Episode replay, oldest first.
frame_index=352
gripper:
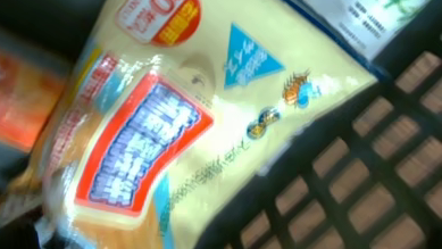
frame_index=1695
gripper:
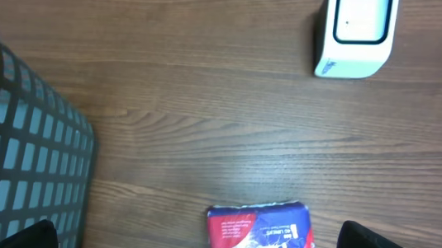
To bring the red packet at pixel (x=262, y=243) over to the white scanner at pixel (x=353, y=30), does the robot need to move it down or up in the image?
up
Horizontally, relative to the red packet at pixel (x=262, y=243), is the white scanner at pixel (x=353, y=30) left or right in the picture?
right
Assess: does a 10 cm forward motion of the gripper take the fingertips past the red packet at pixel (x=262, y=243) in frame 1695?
no
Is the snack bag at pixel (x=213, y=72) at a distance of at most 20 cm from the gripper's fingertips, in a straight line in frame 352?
yes
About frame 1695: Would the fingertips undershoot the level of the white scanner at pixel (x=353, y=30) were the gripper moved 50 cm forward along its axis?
no
